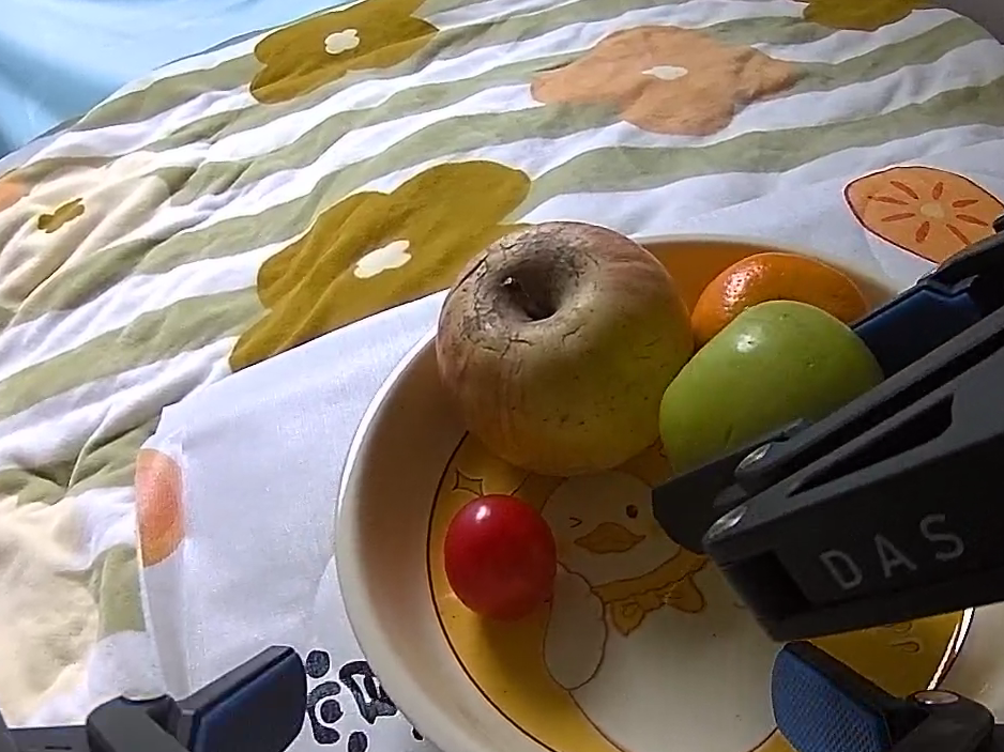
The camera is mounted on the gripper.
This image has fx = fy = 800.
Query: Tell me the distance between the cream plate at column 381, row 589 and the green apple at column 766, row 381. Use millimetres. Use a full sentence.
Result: Going straight from the cream plate at column 381, row 589 to the green apple at column 766, row 381 covers 106 millimetres.
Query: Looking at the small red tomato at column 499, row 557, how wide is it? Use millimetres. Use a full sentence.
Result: To grasp the small red tomato at column 499, row 557, the gripper must open about 30 millimetres.
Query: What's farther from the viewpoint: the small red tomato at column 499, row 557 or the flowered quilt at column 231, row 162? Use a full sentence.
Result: Measured from the camera, the farther of the small red tomato at column 499, row 557 and the flowered quilt at column 231, row 162 is the flowered quilt.
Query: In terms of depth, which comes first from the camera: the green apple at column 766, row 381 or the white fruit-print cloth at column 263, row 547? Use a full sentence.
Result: Between the green apple at column 766, row 381 and the white fruit-print cloth at column 263, row 547, the lens is nearest to the green apple.
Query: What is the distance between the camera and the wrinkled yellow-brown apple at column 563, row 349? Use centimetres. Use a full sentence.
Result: From the lens, the wrinkled yellow-brown apple at column 563, row 349 is about 19.7 centimetres away.
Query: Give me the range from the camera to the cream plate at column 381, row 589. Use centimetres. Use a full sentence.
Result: Seen from the camera, the cream plate at column 381, row 589 lies at a depth of 19.9 centimetres.
